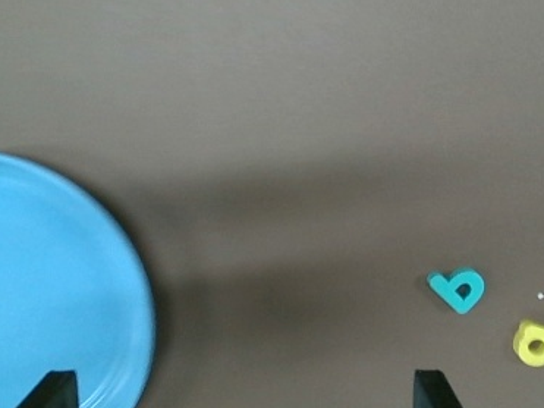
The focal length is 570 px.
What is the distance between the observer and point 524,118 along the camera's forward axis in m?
0.33

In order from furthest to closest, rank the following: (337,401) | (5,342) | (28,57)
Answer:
(337,401), (5,342), (28,57)

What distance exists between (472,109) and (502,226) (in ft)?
0.24

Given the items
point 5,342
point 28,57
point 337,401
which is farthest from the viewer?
point 337,401

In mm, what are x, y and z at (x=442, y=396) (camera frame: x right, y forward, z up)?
(40, 134, -45)

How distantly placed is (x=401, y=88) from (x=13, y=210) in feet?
0.76

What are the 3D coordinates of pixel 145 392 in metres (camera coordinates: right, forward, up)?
(-0.077, 0.355, -0.115)

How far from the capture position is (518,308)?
356 millimetres

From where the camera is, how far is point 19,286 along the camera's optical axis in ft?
1.09

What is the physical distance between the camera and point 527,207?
0.34 m

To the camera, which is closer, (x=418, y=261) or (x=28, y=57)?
(x=28, y=57)

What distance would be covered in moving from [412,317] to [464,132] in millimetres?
117

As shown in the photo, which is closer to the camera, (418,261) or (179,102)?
(179,102)

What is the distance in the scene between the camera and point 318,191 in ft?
1.10

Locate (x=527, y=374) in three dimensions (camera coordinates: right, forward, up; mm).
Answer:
(163, 365, -109)

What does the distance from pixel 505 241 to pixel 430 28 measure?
5.39 inches

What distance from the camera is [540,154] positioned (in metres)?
0.34

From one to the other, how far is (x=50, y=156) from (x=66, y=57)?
0.185ft

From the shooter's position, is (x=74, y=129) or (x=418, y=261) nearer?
(x=74, y=129)

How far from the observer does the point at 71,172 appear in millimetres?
328

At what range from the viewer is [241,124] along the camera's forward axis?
32.7 centimetres

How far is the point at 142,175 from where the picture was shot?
33.0 cm

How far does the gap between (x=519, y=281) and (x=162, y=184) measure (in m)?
0.23
